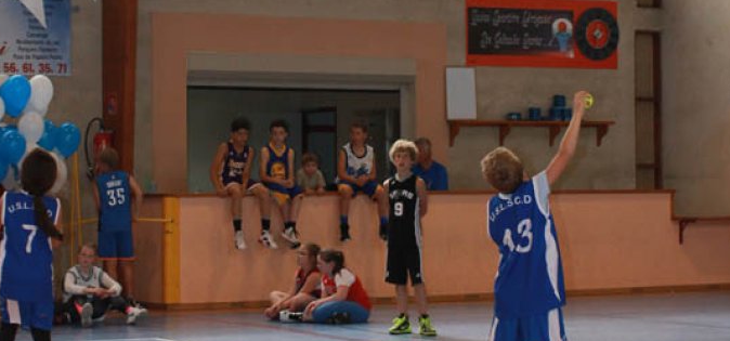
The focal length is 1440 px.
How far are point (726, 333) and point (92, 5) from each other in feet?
30.4

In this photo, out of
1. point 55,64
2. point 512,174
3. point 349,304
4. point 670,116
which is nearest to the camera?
point 512,174

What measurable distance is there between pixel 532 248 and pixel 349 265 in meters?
10.3

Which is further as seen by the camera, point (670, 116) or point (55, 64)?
point (670, 116)

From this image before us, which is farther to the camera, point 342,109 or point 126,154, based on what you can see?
point 342,109

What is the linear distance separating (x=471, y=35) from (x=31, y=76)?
21.7ft

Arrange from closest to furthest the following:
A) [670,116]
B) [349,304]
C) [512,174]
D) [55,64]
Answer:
[512,174], [349,304], [55,64], [670,116]

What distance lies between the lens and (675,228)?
2089cm

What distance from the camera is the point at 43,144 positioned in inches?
660

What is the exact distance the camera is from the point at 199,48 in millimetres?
19501

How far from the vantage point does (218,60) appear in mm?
19633

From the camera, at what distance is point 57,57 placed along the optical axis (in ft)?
61.3

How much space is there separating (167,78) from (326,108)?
125 inches

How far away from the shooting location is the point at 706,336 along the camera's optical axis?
1437 cm

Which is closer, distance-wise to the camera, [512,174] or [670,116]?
[512,174]

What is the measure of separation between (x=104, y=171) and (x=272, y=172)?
2.10 m

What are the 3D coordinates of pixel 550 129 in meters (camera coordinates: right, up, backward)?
(2.83, 0.63, -22.05)

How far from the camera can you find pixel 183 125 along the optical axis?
63.7 ft

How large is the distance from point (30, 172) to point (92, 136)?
9.61 meters

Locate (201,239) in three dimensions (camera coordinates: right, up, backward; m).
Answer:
(-2.02, -0.86, -17.85)

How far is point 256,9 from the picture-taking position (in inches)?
783

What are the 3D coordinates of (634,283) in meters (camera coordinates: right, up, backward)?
(3.82, -1.60, -20.59)

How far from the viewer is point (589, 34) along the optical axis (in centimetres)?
2222
